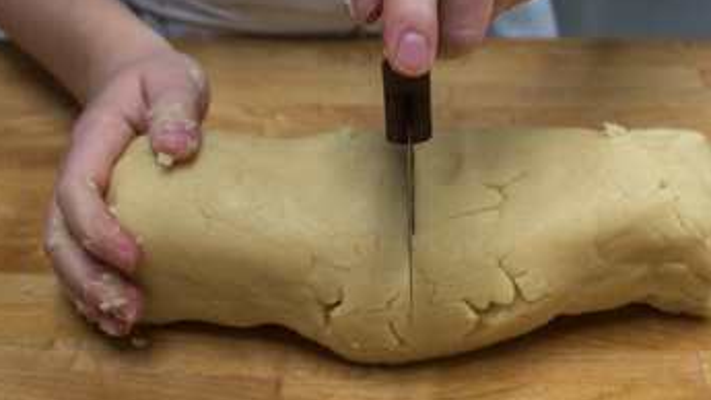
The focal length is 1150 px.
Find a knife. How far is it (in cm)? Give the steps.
Pixel: (407, 132)
Opposite edges: (384, 56), (411, 320)
Size in pixels = √((411 − 384)² + (320 − 56)²) = 265 px
True size ≈ 11.5 cm
Distance = focal length × true size ÷ size in pixels = 1150 × 11.5 ÷ 265 = 49.9 cm
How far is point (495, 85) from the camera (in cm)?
73.2
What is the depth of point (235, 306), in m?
0.582
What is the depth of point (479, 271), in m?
0.554
